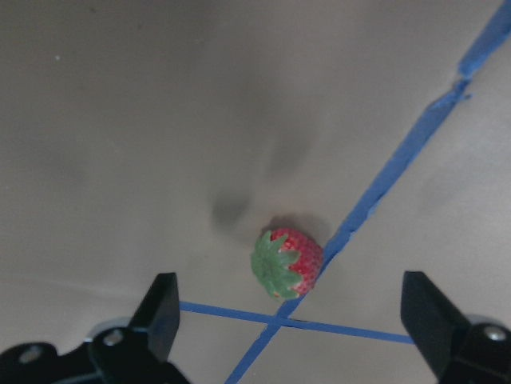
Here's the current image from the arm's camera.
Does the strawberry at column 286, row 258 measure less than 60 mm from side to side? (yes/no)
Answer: Yes.
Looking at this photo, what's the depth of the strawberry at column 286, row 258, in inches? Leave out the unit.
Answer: 6.3
